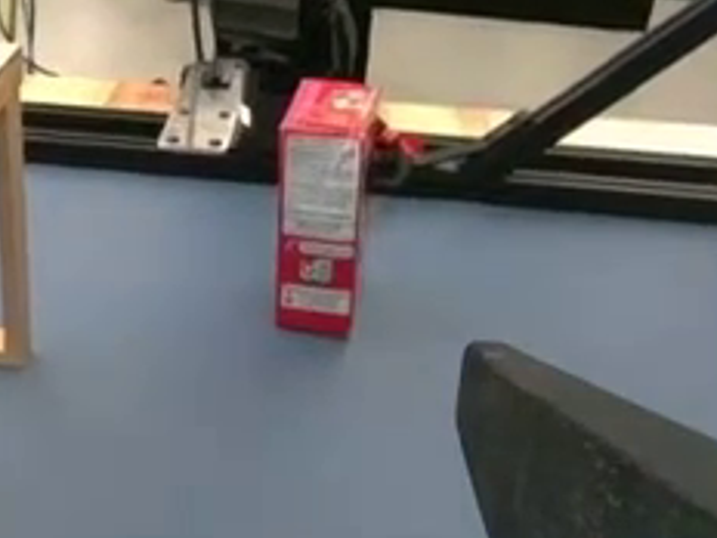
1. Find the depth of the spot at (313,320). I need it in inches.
21.7 inches, roughly.
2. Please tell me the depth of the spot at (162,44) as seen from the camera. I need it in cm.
It's about 328.2 centimeters away.
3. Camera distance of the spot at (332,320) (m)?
The spot at (332,320) sits about 0.549 meters away.
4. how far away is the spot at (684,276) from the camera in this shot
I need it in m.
It's 0.661 meters away.
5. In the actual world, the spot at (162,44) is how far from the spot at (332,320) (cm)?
I'd say 291.4 centimeters.
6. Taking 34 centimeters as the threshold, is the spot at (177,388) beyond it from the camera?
Yes.
